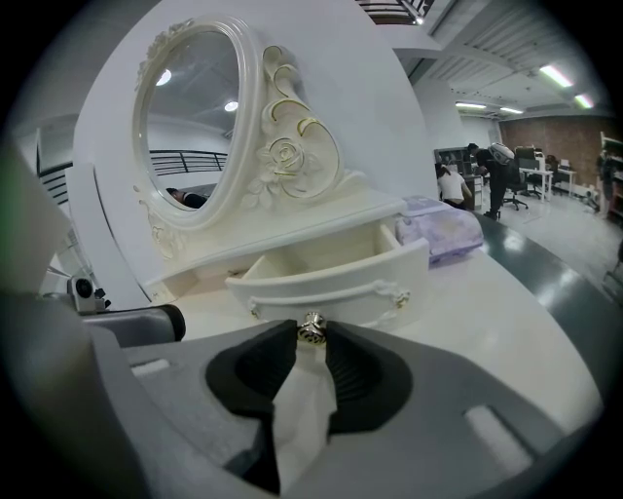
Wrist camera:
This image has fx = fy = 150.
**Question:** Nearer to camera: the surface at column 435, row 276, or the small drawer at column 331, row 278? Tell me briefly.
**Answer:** The small drawer at column 331, row 278.

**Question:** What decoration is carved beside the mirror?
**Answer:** There is a carved rose with leaves and curling scrolls.

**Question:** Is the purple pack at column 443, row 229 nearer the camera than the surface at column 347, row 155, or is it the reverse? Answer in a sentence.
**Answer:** I'd say the purple pack at column 443, row 229.

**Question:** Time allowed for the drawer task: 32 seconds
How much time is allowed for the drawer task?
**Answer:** 32 seconds

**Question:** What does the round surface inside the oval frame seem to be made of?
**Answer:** It seems to be made of reflective mirror glass.

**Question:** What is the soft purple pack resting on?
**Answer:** The white dressing table

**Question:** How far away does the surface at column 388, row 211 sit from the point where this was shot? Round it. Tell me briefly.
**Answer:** Looks like 13 centimeters.

